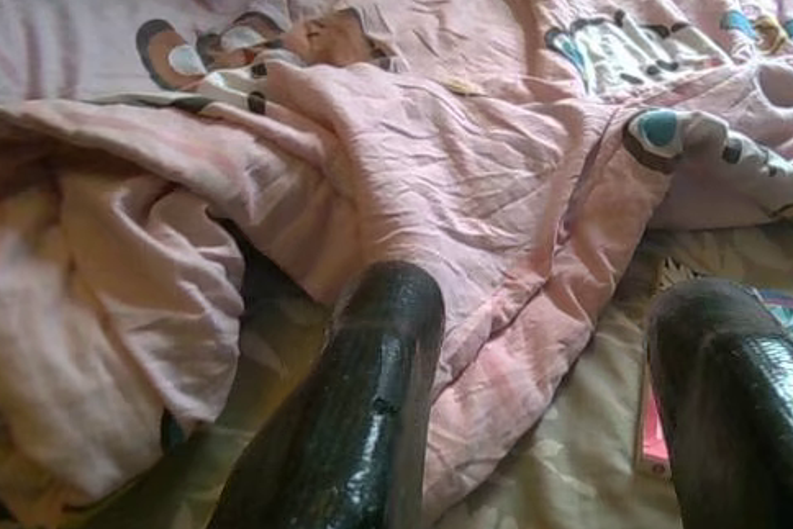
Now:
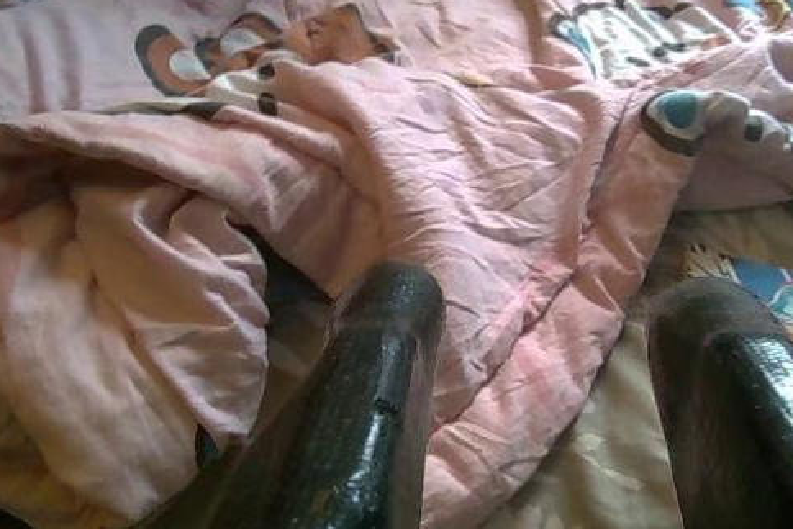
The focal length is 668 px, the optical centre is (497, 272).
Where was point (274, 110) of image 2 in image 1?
[262, 109]
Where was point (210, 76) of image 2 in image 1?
[206, 71]
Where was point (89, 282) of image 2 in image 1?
[67, 265]
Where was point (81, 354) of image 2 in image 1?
[54, 334]
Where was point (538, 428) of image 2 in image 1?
[497, 430]
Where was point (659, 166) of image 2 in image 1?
[636, 182]
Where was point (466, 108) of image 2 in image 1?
[451, 116]
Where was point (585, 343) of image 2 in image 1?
[551, 350]
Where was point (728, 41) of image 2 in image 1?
[721, 63]
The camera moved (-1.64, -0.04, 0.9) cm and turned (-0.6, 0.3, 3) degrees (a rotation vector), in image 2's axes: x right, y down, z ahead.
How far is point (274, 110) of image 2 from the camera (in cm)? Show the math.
Same point in image 1: (262, 109)
Lens distortion: small
With the camera's turn undone = (262, 109) rotated by (0.6, -0.3, -3) degrees = (249, 114)
Shift in x = 249 - 274 = -25 px
Pixels from centre = 249 - 497 = -248 px
Depth = (focal length * move right - pixels from centre * move ahead) / shift = (668 * (-1.64) - (-248) * 0.9) / (-25) = (-1095.52 - (-223.2)) / (-25) = -872.32 / (-25) = 34.9 cm
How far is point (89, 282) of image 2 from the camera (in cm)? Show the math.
Same point in image 1: (67, 265)
Lens distortion: small
With the camera's turn undone = (67, 265) rotated by (0.6, -0.3, -3) degrees = (62, 281)
Shift in x = 62 - 89 = -27 px
Pixels from centre = 62 - 497 = -435 px
Depth = (focal length * move right - pixels from centre * move ahead) / shift = (668 * (-1.64) - (-435) * 0.9) / (-27) = (-1095.52 - (-391.5)) / (-27) = -704.02 / (-27) = 26.1 cm
